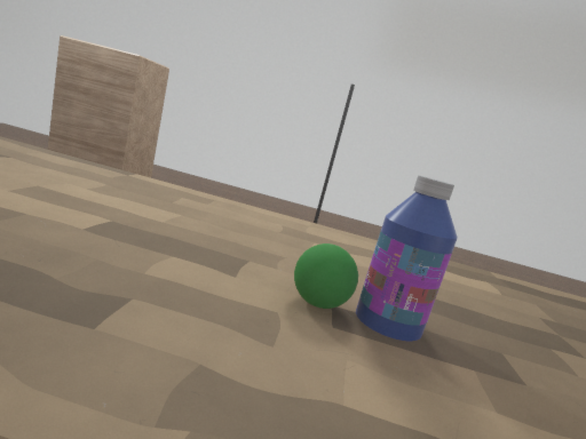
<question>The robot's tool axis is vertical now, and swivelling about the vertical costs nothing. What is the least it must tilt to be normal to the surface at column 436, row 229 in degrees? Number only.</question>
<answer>56</answer>
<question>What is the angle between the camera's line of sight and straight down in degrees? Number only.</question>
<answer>77</answer>
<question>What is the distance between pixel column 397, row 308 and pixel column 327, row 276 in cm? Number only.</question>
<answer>6.3</answer>
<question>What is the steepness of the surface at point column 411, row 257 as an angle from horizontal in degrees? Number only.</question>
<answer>90</answer>
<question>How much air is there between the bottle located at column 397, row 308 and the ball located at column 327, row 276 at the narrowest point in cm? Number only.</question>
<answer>0.7</answer>
